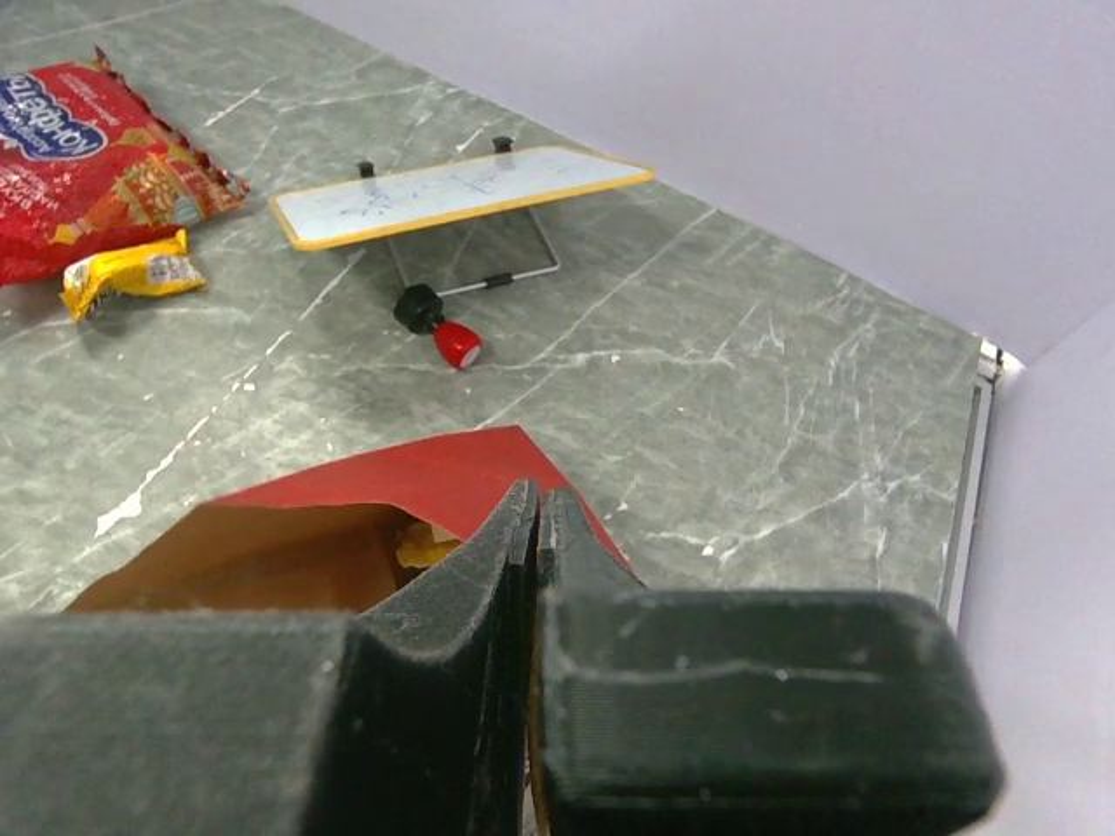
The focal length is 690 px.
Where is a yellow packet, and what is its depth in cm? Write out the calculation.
Pixel: (157, 269)
Edge pixels: (122, 249), (134, 294)
Size in the image = sqrt((134 - 122)^2 + (294 - 249)^2) = 47 px
Actual size ≈ 3.7 cm
Distance from the camera = focal length * actual size / size in the image = 690 * 3.7 / 47 = 54.3 cm
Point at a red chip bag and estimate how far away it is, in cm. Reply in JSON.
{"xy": [98, 178], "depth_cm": 55.8}
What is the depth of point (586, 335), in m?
0.645
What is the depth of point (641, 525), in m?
0.559
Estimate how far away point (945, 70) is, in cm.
57.1
